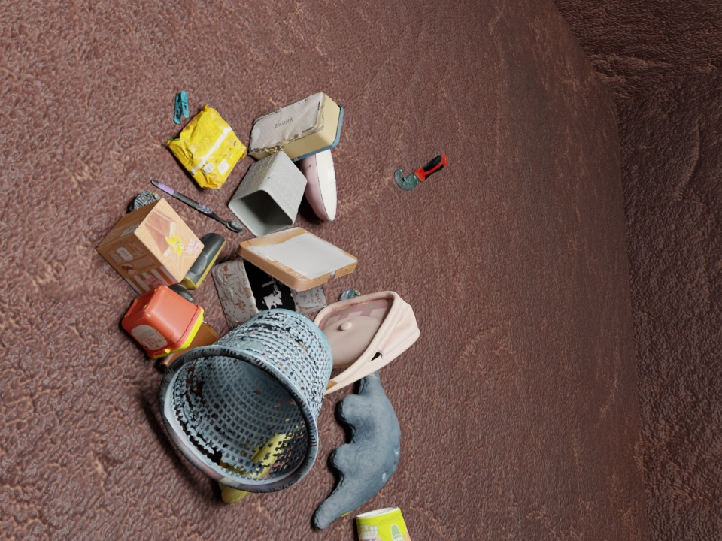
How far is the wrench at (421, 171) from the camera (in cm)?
169.4
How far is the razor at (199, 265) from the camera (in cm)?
105.1
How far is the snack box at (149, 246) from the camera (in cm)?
96.3
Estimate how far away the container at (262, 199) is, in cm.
118.6
